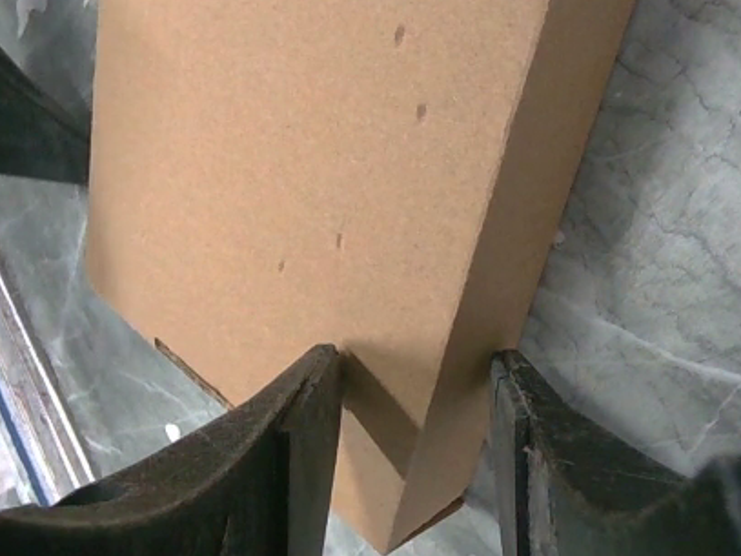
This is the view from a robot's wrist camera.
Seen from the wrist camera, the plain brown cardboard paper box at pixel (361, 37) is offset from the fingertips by 12 mm left.
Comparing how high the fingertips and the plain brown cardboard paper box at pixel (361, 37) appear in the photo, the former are lower.
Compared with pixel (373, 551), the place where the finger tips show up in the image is higher.
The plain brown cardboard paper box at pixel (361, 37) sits 128 mm from the camera.
